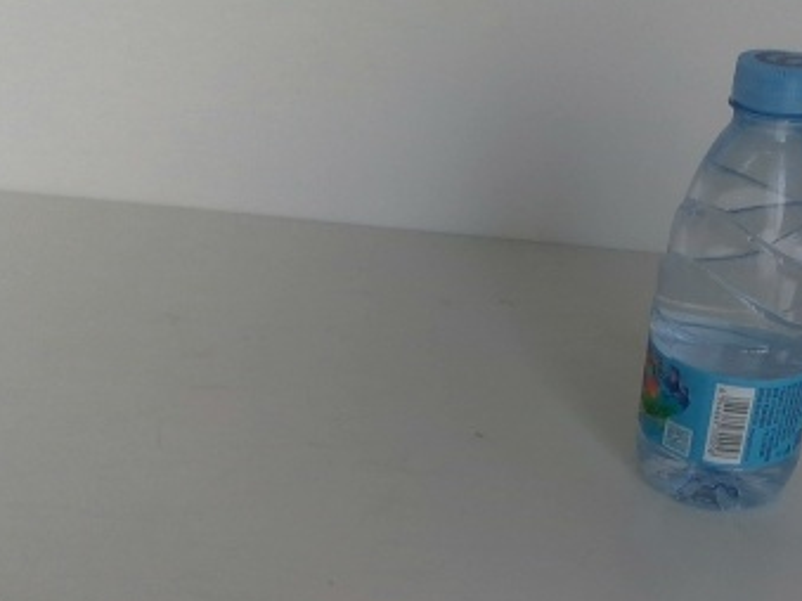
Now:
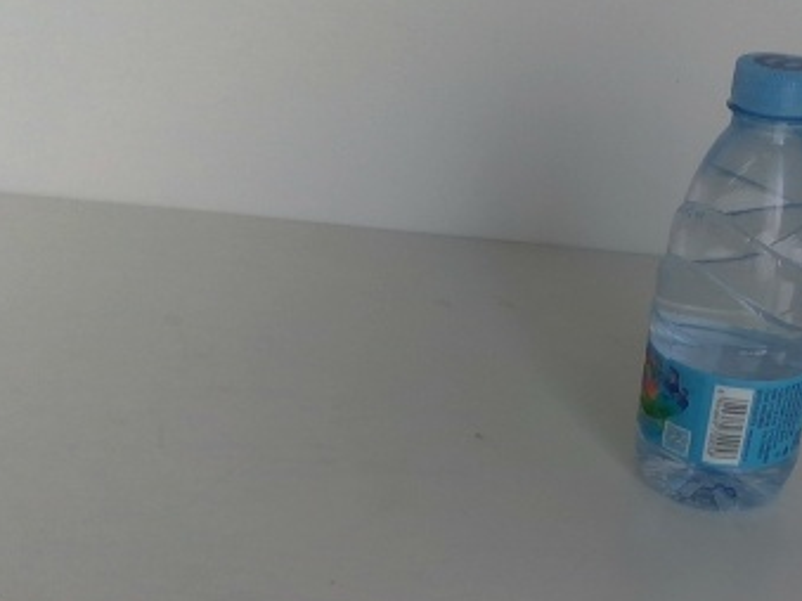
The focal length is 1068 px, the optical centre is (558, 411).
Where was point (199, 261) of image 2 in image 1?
[199, 259]
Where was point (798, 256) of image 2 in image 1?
[800, 254]
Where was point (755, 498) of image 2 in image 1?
[757, 497]
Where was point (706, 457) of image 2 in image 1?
[707, 457]
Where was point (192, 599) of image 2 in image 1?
[191, 600]
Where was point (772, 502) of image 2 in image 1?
[774, 502]
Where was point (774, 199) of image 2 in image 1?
[776, 197]
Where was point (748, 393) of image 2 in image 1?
[750, 392]
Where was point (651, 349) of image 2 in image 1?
[652, 347]
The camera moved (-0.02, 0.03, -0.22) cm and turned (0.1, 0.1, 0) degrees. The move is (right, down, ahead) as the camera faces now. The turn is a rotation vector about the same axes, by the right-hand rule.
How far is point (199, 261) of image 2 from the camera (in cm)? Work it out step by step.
Same point in image 1: (199, 259)
Lens distortion: small
Corrected for the turn = (199, 259) rotated by (-0.1, -0.1, 0) degrees = (197, 261)
Parallax in x = 197 - 199 = -2 px, too small to triangulate
Estimated depth: about 57.4 cm
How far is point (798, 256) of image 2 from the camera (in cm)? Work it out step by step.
Same point in image 1: (800, 254)
Lens distortion: small
Corrected for the turn = (800, 254) rotated by (-0.1, -0.1, 0) degrees = (798, 256)
Parallax in x = 798 - 798 = 0 px, too small to triangulate
Estimated depth: about 37.4 cm
